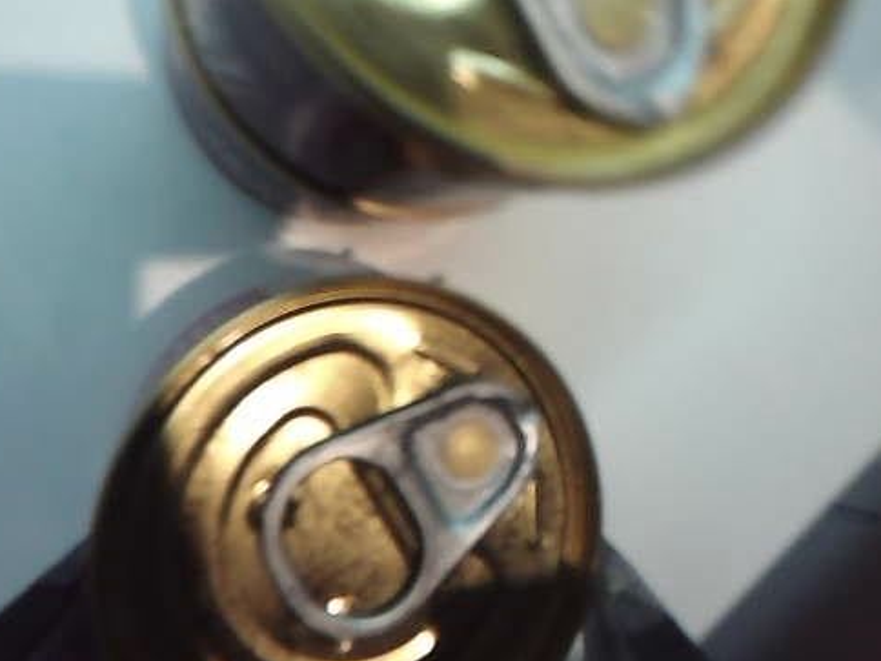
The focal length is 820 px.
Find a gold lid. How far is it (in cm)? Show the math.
Pixel: (321, 365)
Edge pixels: (111, 472), (594, 472)
Size in the image = 594 − 111 = 483 px
Actual size ≈ 4.7 cm
Depth = focal length × actual size / size in the image = 820 × 4.7 / 483 = 8.0 cm
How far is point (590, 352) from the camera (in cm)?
13.7
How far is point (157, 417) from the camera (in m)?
0.075
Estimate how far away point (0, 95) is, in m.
0.112
